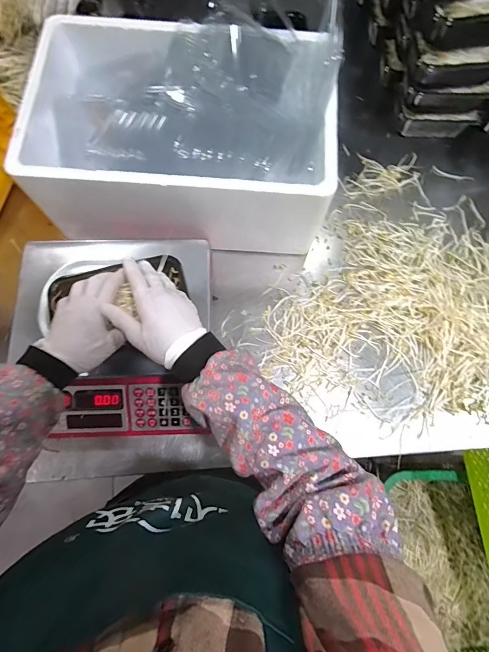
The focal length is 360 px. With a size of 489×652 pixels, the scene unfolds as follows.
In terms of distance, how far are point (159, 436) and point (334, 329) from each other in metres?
0.351

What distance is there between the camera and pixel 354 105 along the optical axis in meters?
0.811

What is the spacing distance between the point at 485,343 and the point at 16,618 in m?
0.706

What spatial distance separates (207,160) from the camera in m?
0.515

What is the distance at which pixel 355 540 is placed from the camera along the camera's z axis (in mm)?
291

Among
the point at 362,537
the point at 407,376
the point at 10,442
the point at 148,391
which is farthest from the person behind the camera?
the point at 407,376

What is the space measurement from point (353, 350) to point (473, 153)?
52.8cm

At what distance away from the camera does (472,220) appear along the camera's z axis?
71.4cm

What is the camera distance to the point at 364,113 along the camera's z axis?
2.674ft

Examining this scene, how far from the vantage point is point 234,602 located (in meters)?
0.248

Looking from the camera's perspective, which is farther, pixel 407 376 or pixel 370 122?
pixel 370 122

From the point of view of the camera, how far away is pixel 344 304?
2.173 feet

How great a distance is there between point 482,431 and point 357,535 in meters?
0.454

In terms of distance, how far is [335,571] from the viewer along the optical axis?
10.49 inches

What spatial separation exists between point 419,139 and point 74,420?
2.897ft

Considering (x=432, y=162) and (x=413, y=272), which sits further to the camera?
(x=432, y=162)

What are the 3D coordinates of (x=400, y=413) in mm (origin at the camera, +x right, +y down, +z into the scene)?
(267, 149, 625)

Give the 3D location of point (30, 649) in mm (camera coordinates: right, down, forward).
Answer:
(-129, 194, 225)

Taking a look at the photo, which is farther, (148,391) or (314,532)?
(148,391)

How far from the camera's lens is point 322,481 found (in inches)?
13.38

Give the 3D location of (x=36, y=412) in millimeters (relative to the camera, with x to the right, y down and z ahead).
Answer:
(-217, 89, 380)

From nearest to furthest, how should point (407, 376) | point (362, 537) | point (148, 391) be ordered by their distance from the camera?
point (362, 537) < point (148, 391) < point (407, 376)

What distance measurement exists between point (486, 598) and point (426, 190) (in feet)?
3.121
